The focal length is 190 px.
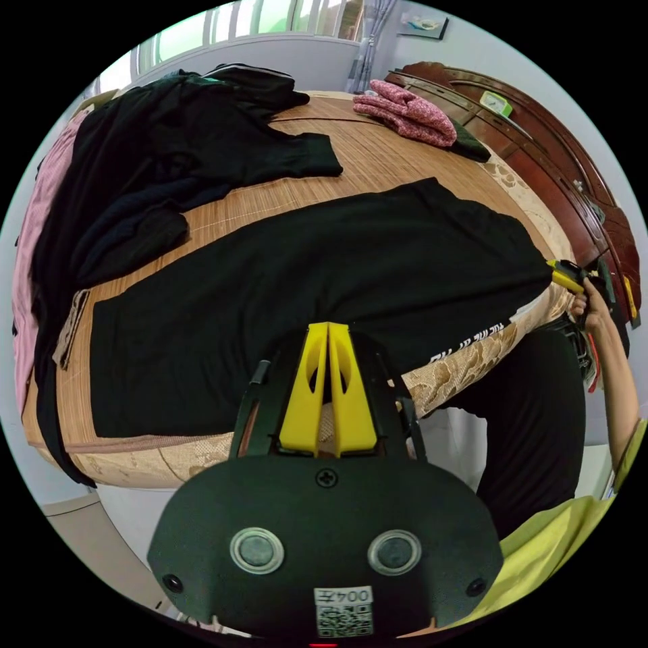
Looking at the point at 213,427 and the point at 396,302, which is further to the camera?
the point at 396,302

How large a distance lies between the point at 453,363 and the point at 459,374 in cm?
2.3

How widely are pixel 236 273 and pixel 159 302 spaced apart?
0.098 meters

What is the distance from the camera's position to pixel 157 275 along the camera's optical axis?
0.172 metres

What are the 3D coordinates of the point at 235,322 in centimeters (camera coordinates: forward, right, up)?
(16.6, -8.4, 0.6)

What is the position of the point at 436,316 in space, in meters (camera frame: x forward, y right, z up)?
(0.191, 0.123, 0.014)

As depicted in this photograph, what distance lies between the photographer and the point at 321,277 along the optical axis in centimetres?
18.7

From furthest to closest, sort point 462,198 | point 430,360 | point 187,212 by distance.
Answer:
point 462,198 > point 187,212 > point 430,360

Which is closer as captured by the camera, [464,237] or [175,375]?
[175,375]

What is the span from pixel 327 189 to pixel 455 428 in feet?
3.419

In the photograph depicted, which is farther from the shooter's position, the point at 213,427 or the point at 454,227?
the point at 454,227

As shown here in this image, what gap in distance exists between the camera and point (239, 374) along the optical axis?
0.512 ft

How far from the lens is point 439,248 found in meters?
0.216

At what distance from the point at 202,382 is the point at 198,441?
5.9 cm

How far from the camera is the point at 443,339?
186mm

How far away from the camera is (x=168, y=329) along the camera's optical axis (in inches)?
6.12

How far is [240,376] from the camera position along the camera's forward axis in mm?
156

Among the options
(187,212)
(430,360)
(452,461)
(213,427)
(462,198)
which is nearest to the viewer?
(213,427)

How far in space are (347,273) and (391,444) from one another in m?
0.165

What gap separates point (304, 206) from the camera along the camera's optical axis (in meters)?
0.227

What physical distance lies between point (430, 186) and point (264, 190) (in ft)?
0.954

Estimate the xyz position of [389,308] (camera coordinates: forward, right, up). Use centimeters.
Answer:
(18.5, 6.4, 2.1)

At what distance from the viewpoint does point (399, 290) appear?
7.51 inches
